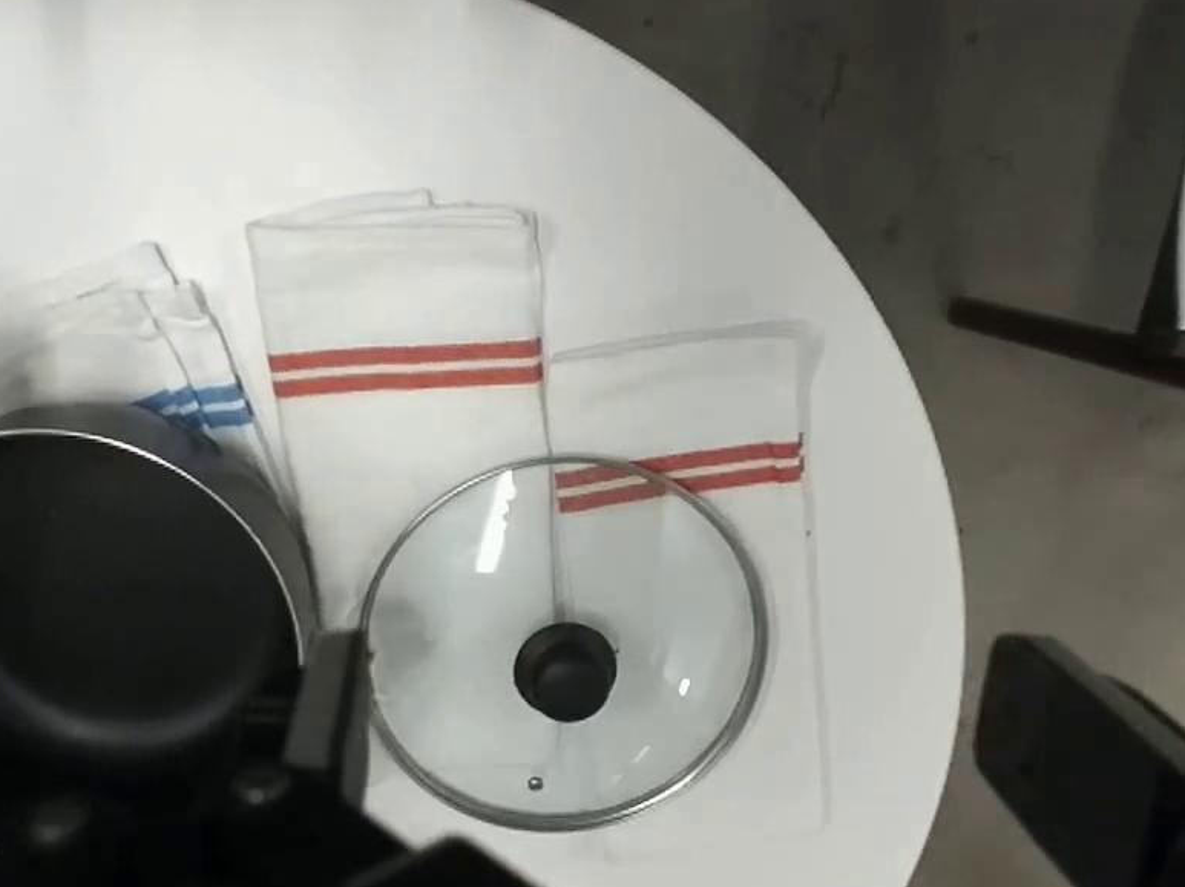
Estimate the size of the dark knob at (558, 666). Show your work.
Physical size ≈ 5.6 cm
Edge pixels: (522, 648), (610, 692)
Size in pixels = √((610 - 522)² + (692 - 648)²) = 98 px
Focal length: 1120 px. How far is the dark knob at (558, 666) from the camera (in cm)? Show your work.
Depth = focal length · physical size / size in pixels = 1120 · 5.6 / 98 = 64.0 cm
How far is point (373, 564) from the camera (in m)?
0.66
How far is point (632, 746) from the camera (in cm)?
70.9
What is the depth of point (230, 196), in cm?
59.7
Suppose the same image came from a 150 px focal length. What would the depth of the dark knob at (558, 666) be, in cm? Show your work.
Depth = focal length · physical size / size in pixels = 150 · 5.6 / 98 = 8.6 cm
